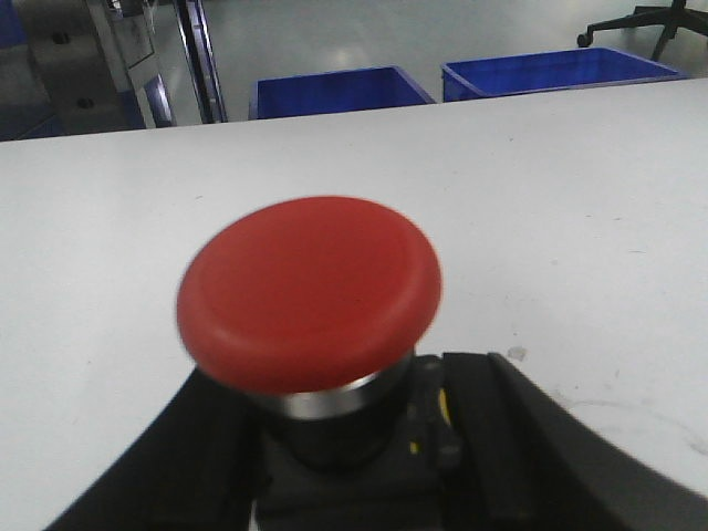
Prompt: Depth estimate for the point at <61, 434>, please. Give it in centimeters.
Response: 13.4 centimeters

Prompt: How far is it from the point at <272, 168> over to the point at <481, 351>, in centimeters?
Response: 12.9 centimeters

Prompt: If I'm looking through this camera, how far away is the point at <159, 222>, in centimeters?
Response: 21.0 centimeters

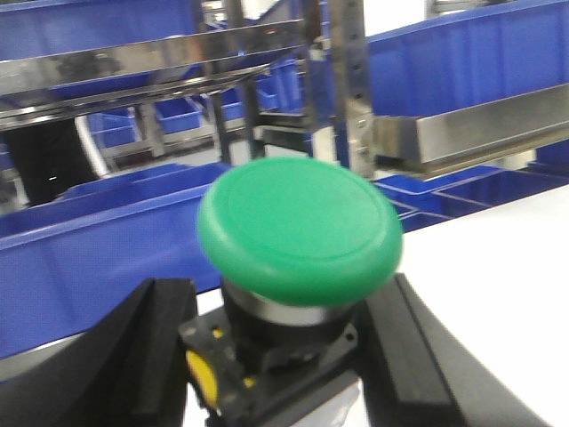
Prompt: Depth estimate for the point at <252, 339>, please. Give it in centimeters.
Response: 8.6 centimeters

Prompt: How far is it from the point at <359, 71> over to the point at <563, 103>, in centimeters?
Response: 35.9 centimeters

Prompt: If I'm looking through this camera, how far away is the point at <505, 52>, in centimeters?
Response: 71.5 centimeters

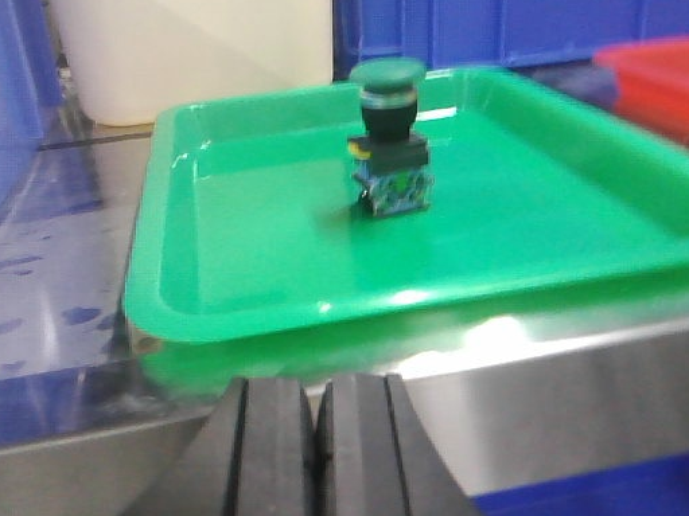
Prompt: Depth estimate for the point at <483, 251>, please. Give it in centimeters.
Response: 31.2 centimeters

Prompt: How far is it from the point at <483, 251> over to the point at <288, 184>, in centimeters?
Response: 14.3 centimeters

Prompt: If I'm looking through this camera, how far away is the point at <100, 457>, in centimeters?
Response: 18.5 centimeters

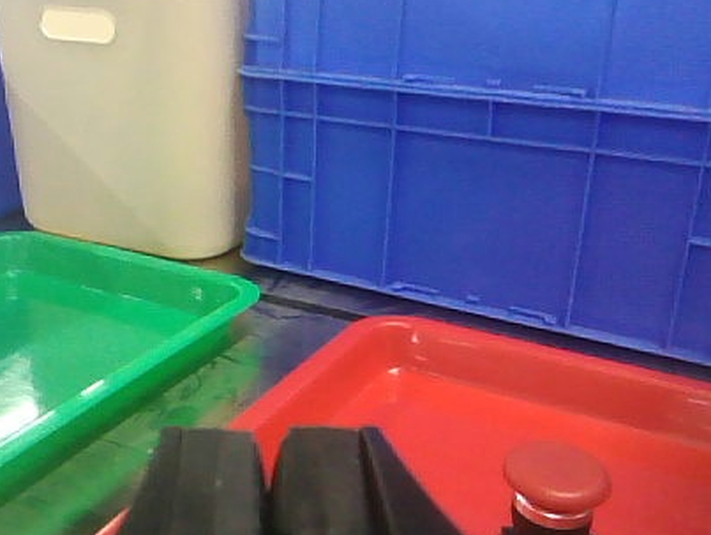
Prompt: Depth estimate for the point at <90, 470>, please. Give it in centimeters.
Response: 44.1 centimeters

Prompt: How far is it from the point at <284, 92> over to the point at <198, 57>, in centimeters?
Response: 7.2 centimeters

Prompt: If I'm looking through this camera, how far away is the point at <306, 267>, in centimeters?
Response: 69.7 centimeters

